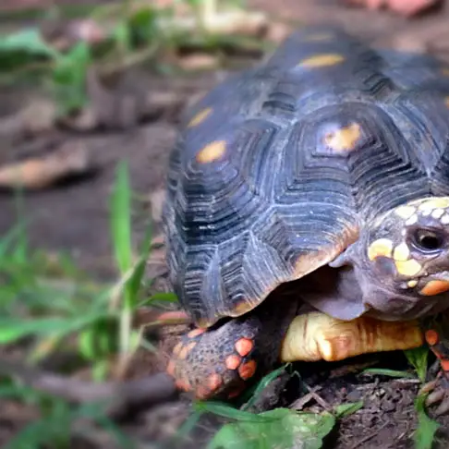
Q1. Estimate the distance between the camera and the green grass blade seen at column 121, row 218. Report lengths in inches. Reply in plain English.
A1. Its depth is about 22.2 in.

Q2. I'd like the distance from the camera to the tortoise shell. Report lengths in inches. Reply in plain English.
A2. Around 17.3 in.

Q3. In terms of distance to the camera, which is greater: the spot at pixel column 246, row 271 or the spot at pixel column 6, row 299? Reply in plain English.
A3. The spot at pixel column 6, row 299 is deeper.

Q4. For this image, determine the depth of the spot at pixel column 259, row 137. Report lengths in inches. Reply in plain English.
A4. Depth: 18.3 in.

Q5. Next, the distance between the green grass blade seen at column 121, row 218 and the tortoise shell seen at column 326, row 165. Report lengths in inches. Reply in plain English.
A5. Around 6.8 in, point to point.

Q6. depth from camera for the spot at pixel column 200, row 317
Report lengths in inches. Reply in plain English.
A6. It's 17.8 in away.

